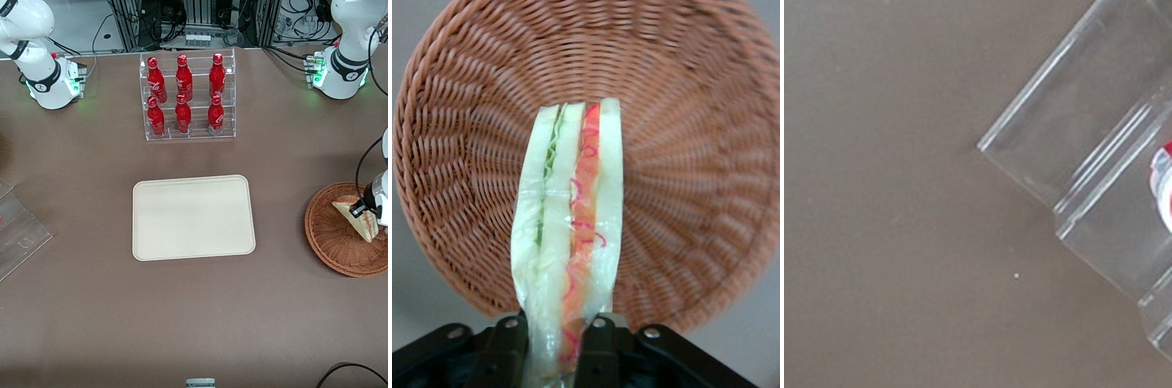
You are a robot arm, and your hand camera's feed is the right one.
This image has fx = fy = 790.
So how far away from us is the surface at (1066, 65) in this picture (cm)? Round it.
58 cm
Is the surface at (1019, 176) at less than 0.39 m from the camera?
No
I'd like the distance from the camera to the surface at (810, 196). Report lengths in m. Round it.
0.63 m
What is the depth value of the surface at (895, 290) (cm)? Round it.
64 cm
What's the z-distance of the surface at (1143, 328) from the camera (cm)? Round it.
63 cm
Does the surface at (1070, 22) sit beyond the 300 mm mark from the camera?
Yes
